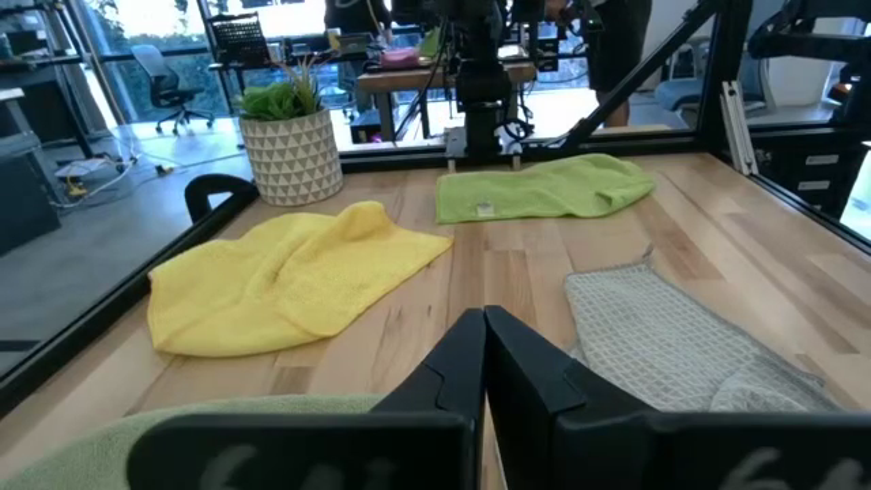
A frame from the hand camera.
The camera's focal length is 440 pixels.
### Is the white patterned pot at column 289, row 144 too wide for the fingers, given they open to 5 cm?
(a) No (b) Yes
b

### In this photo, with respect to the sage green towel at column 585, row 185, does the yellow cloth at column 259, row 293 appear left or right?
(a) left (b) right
a

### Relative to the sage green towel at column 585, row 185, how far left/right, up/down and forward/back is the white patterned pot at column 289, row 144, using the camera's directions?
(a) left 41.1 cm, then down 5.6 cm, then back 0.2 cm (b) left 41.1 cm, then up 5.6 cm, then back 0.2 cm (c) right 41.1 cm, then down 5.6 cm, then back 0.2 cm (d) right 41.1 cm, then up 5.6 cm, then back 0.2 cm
b

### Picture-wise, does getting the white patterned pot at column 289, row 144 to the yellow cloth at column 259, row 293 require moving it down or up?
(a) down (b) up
a

